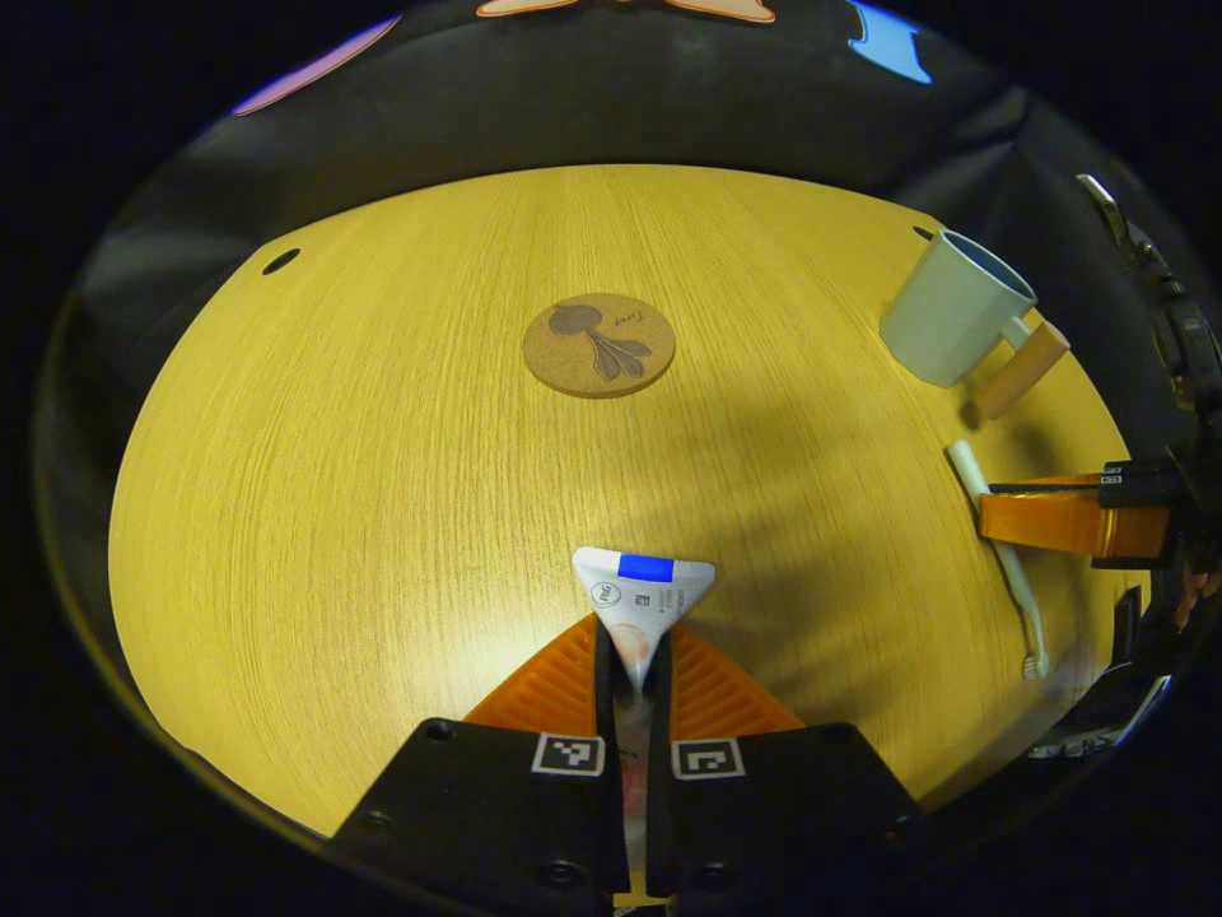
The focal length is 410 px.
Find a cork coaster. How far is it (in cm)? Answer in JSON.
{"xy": [598, 341], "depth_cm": 20.9}
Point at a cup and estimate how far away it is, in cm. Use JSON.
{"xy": [966, 297], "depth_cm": 15.0}
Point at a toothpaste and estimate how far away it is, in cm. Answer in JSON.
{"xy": [644, 590], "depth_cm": 13.0}
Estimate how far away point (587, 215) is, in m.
0.29
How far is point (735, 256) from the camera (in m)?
0.27
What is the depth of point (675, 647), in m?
0.12
